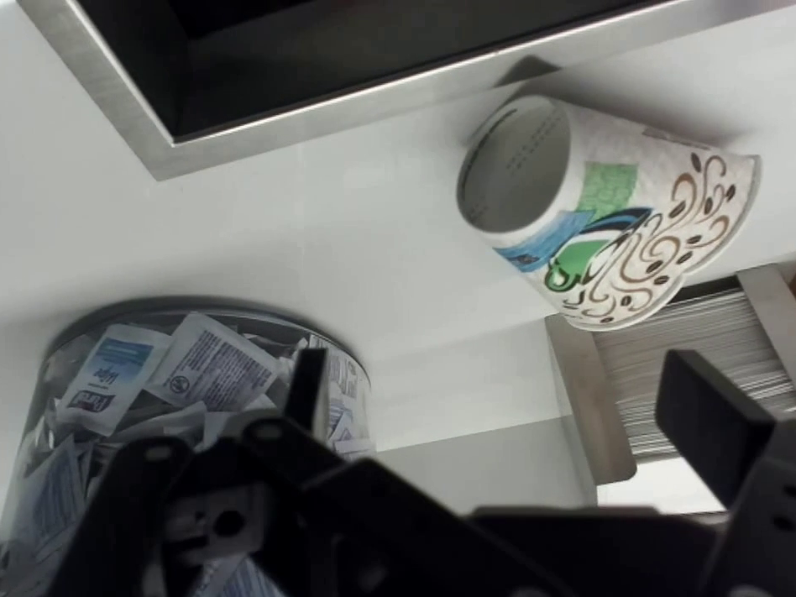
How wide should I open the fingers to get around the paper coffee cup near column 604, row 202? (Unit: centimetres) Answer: about 11.5 cm
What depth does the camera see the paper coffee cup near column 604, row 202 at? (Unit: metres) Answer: about 0.230 m
